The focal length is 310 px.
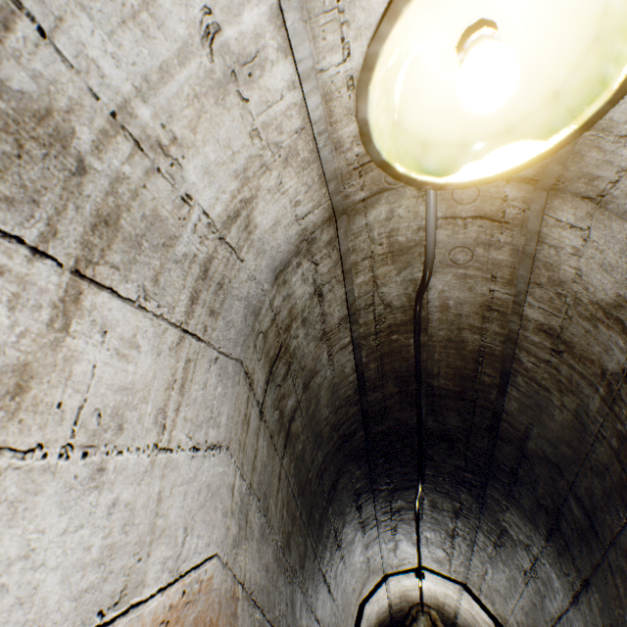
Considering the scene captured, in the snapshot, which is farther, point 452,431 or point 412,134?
point 452,431

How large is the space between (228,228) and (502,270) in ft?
4.30

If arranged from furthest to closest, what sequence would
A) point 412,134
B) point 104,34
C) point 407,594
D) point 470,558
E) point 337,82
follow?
1. point 407,594
2. point 470,558
3. point 337,82
4. point 412,134
5. point 104,34

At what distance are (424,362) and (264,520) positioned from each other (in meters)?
1.27

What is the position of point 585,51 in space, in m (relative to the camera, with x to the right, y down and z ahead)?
(0.50, -0.48, 0.58)

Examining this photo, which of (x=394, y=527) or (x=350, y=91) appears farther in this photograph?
(x=394, y=527)

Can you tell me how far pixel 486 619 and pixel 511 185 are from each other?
4.74 metres

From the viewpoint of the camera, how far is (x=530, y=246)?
1.41 meters

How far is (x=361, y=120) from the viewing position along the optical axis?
2.06ft

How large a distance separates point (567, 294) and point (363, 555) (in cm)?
319

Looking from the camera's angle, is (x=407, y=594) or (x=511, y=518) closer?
(x=511, y=518)

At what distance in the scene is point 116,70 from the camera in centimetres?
62

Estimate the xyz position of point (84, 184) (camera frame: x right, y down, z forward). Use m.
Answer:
(-0.45, -0.26, 0.62)

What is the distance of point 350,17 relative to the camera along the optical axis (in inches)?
33.0

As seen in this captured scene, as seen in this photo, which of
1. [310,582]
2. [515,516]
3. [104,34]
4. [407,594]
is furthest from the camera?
[407,594]

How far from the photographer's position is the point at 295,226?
4.45ft

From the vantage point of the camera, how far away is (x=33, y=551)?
1.77 feet

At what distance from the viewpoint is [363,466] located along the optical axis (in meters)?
2.51

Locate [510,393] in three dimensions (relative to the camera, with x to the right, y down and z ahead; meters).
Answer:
(1.18, 0.48, 1.88)

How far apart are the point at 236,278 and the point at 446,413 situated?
1804 millimetres

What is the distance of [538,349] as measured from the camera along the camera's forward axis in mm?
1638

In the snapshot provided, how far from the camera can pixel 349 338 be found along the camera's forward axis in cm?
185

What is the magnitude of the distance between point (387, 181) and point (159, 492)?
1.42 metres
